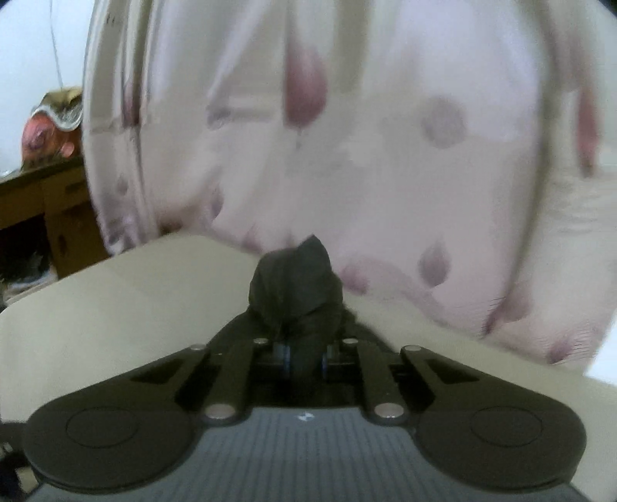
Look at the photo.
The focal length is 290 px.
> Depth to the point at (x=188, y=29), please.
Approx. 454 millimetres
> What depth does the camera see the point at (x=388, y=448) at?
Approx. 45 millimetres
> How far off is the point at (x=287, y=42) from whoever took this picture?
Approx. 354 millimetres
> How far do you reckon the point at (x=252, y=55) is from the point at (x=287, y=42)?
Approx. 154 millimetres
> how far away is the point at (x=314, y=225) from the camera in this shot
Approx. 530 millimetres
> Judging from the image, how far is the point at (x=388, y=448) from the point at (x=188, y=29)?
Approx. 758 millimetres
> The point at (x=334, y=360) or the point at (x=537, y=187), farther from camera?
The point at (x=537, y=187)
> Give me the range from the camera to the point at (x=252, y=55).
Approx. 464 millimetres
